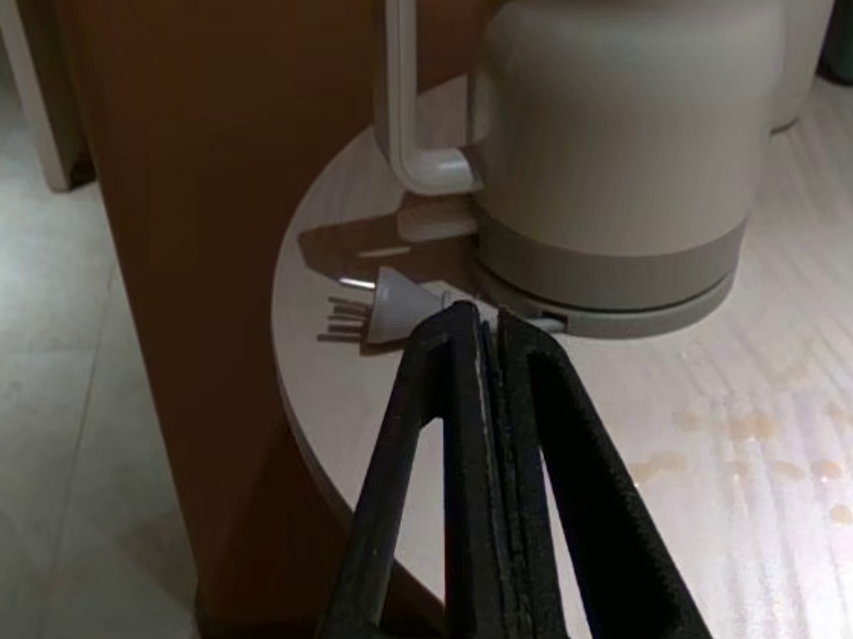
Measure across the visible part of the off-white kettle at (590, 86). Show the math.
True span ≈ 17.0 cm
Opposite edges: (381, 60), (771, 110)
Span in pixels = √((771 − 381)² + (110 − 60)²) = 393 px
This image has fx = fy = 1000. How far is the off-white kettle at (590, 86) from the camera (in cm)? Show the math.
Depth = focal length × true span / span in pixels = 1000 × 17.0 / 393 = 43.3 cm
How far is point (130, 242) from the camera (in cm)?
83.2
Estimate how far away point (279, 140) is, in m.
0.777
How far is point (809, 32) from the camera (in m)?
0.581
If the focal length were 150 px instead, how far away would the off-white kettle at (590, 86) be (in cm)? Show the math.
Depth = focal length × true span / span in pixels = 150 × 17.0 / 393 = 6.5 cm
